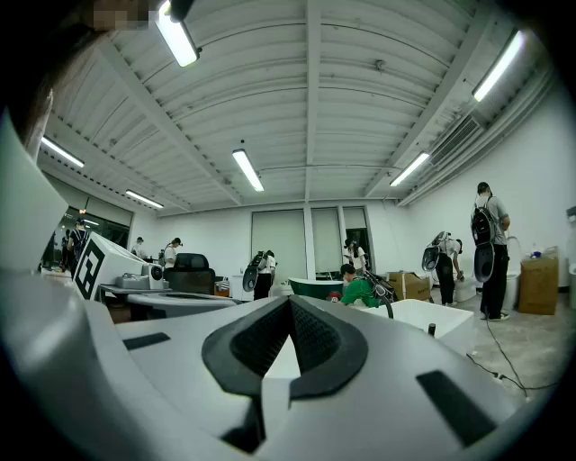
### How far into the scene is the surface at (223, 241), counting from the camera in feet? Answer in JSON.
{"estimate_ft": 12.7}

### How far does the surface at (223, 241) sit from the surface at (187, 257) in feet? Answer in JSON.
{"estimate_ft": 9.7}

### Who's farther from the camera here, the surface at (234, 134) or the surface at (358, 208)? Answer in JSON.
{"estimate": "surface at (358, 208)"}

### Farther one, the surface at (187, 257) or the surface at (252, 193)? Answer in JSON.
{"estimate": "surface at (252, 193)"}

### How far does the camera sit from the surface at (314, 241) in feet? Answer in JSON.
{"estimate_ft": 12.5}

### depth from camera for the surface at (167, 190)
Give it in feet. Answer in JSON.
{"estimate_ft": 9.7}

